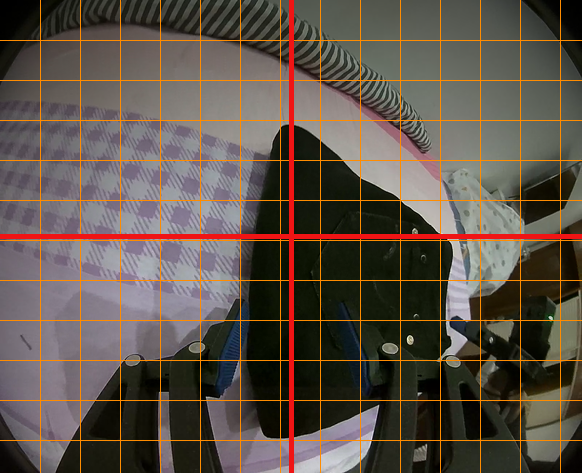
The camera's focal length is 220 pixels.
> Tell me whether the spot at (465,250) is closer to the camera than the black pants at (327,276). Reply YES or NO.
NO.
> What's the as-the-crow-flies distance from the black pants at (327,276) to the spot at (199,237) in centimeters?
9.3 centimeters.
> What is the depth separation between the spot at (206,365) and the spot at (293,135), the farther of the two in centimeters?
8.6 centimeters.
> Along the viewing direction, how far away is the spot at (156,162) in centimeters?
13.9 centimeters.
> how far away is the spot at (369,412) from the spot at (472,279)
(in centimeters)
84.9 centimeters.
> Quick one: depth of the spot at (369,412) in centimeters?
17.4 centimeters.
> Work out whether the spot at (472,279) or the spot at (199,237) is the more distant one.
The spot at (472,279).
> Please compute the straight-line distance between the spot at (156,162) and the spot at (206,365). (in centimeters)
14.5 centimeters.
